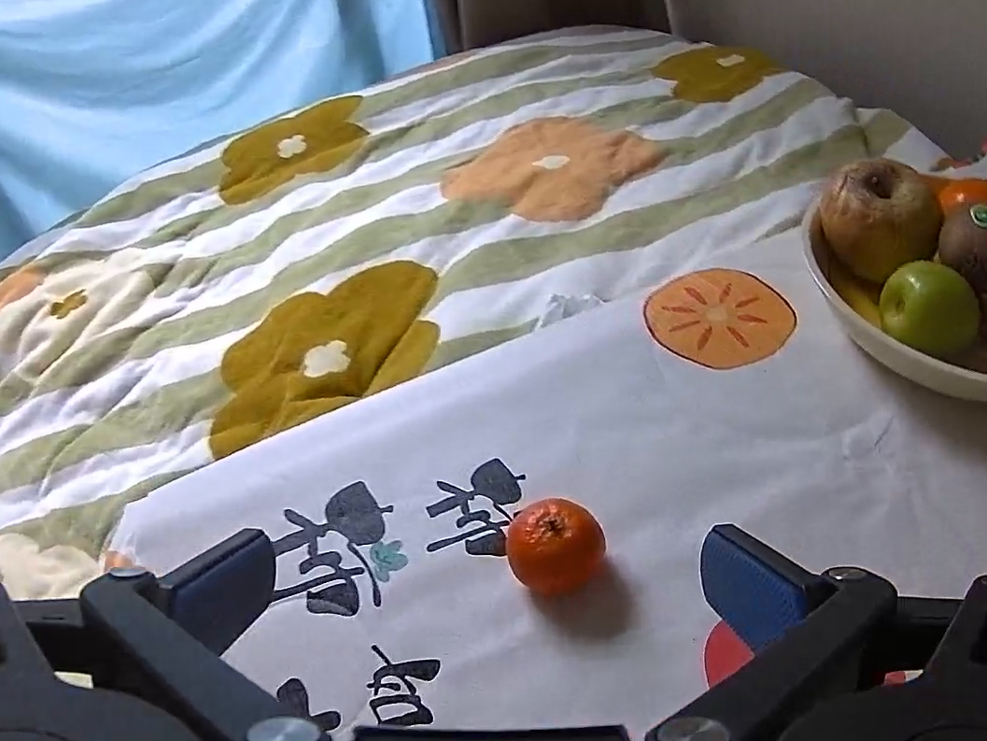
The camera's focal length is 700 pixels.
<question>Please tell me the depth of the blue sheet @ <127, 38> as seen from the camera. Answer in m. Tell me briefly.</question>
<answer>From where the picture was taken, the blue sheet @ <127, 38> is about 1.207 m away.</answer>
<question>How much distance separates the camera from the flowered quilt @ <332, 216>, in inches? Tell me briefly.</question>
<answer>Seen from the camera, the flowered quilt @ <332, 216> lies at a depth of 35.7 in.</answer>
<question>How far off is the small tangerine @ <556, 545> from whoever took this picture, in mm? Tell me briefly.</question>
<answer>From the viewpoint of this photo, the small tangerine @ <556, 545> is 258 mm away.</answer>
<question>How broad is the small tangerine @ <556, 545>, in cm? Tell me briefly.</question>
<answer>The breadth of the small tangerine @ <556, 545> is about 3.8 cm.</answer>
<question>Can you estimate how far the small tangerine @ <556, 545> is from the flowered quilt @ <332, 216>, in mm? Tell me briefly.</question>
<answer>Straight-line distance, the flowered quilt @ <332, 216> to the small tangerine @ <556, 545>: 746 mm.</answer>
